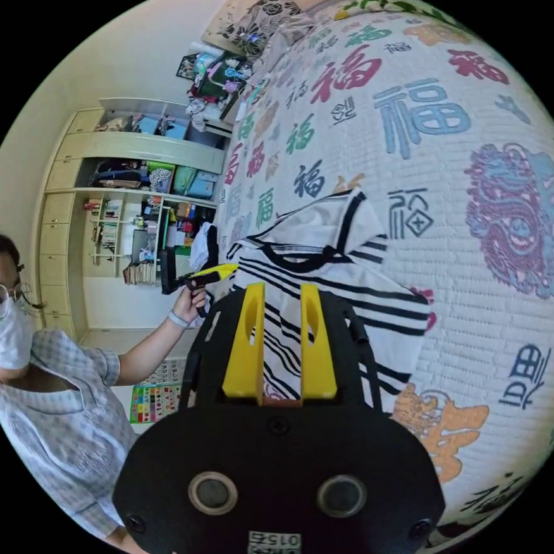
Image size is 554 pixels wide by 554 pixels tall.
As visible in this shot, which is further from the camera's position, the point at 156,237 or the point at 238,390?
the point at 156,237

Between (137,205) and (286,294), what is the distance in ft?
10.110

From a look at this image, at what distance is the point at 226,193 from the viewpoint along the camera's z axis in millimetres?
751

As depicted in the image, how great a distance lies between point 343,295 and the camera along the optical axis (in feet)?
0.760

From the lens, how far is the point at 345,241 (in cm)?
23.6

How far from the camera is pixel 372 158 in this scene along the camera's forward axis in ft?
0.656

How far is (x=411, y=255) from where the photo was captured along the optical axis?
16.5 cm

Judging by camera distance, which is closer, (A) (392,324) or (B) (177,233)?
(A) (392,324)

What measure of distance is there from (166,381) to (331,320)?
7.356 feet

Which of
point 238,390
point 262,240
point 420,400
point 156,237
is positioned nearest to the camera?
point 238,390

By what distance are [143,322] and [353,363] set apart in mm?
3513

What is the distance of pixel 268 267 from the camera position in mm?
386

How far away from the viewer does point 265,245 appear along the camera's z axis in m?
0.404

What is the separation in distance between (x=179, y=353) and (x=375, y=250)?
104.70 inches

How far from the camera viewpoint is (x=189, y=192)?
2.199 meters

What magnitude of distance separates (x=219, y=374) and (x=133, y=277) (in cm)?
270.5

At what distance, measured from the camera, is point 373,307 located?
0.198 m

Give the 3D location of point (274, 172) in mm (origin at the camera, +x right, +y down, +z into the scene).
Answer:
(-9, -271, 420)

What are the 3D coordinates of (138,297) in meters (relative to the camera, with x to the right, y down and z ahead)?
(-2.318, 0.303, 2.438)

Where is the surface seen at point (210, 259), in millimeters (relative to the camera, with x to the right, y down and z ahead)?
(-315, -84, 806)

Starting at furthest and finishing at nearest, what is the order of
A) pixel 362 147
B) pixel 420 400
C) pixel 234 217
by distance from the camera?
pixel 234 217
pixel 362 147
pixel 420 400

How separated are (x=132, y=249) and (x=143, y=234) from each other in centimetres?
27.4

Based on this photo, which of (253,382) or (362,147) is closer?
(253,382)
